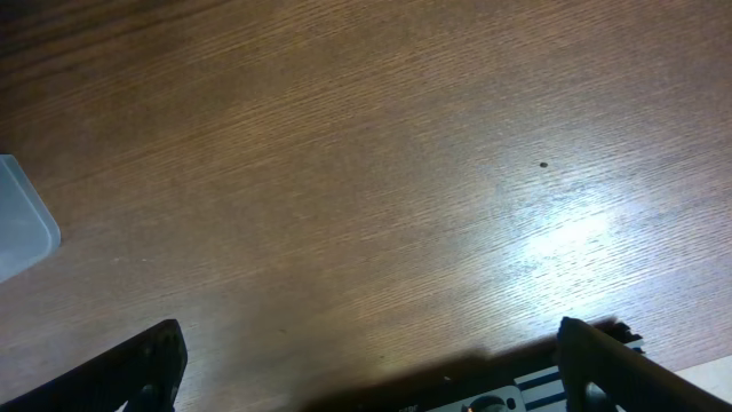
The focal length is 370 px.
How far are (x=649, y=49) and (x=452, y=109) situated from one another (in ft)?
0.454

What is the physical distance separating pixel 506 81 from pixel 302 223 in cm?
17.3

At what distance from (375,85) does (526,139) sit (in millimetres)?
113

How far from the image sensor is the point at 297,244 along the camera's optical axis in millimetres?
274

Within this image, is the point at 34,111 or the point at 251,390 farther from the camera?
the point at 251,390

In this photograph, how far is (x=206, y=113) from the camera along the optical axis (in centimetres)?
25.3

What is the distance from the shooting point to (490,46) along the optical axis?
0.247 m

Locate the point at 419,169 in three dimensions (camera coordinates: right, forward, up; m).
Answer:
(0.040, 0.264, 0.025)

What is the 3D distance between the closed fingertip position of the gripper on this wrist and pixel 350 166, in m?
0.179

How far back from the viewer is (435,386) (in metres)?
0.302

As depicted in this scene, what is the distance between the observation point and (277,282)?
28.0cm

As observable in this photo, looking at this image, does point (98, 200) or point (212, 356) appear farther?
point (212, 356)

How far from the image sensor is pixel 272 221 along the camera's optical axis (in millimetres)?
270

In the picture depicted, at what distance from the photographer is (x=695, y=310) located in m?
0.293

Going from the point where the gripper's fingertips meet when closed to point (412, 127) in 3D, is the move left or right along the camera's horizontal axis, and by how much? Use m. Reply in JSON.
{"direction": "right", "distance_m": 0.035}

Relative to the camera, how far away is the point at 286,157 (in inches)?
10.24

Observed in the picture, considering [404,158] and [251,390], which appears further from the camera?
[251,390]

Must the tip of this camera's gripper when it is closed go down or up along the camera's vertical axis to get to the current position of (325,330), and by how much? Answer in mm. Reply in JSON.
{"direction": "down", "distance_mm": 63}

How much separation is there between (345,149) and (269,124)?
5.5 centimetres

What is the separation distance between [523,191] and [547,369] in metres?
0.138

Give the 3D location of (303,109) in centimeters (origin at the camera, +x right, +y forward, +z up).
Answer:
(-4.0, 25.3, 6.5)

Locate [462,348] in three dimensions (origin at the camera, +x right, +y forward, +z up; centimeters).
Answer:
(8.0, 29.6, -11.5)

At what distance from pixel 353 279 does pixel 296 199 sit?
0.074 meters

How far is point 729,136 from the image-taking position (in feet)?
0.864

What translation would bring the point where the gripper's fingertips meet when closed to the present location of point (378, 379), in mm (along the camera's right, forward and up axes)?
(13, 205, -107)
